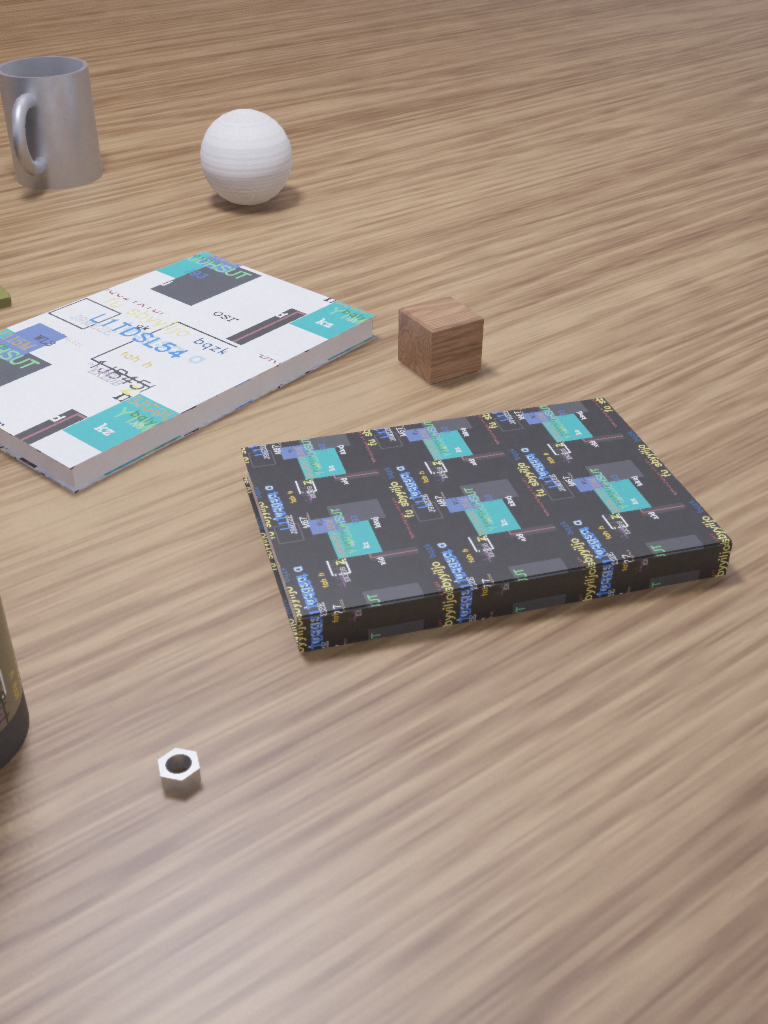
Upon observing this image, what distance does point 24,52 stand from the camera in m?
1.213

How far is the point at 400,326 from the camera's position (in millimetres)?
611

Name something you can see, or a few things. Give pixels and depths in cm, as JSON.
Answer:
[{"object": "book", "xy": [471, 521], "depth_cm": 47.1}, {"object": "block", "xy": [440, 339], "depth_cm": 59.0}]

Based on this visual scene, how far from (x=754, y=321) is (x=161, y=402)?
357mm

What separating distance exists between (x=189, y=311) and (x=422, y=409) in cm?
15.9

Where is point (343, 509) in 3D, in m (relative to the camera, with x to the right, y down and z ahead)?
(-0.017, -0.001, 0.477)

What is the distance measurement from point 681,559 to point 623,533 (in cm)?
2.6

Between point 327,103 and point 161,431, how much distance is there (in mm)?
617

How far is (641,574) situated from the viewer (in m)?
0.456

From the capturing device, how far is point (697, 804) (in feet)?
1.212

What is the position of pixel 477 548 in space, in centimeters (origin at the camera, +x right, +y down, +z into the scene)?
(3.8, 1.5, 45.5)

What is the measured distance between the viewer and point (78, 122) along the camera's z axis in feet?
2.751

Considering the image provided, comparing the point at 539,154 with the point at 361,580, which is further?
the point at 539,154

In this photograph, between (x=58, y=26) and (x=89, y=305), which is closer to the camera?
(x=89, y=305)

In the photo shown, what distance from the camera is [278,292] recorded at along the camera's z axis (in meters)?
0.668

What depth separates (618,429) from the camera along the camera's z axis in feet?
1.749

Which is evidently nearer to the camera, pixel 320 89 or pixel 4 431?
pixel 4 431

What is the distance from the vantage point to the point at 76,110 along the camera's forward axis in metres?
0.833
